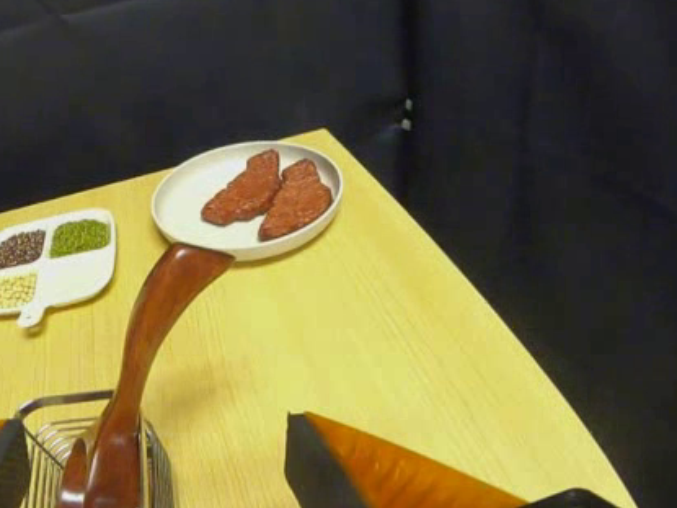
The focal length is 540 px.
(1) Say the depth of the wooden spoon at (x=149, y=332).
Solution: Approximately 227 millimetres.
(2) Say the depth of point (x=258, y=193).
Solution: Approximately 527 millimetres.
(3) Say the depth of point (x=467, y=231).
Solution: Approximately 916 millimetres.
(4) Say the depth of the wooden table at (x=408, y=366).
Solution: Approximately 369 millimetres.
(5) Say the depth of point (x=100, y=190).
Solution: Approximately 585 millimetres.
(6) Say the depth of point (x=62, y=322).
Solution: Approximately 414 millimetres.
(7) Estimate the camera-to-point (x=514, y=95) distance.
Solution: About 713 millimetres from the camera.
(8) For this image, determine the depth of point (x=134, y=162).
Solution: Point (x=134, y=162) sits about 709 millimetres away.
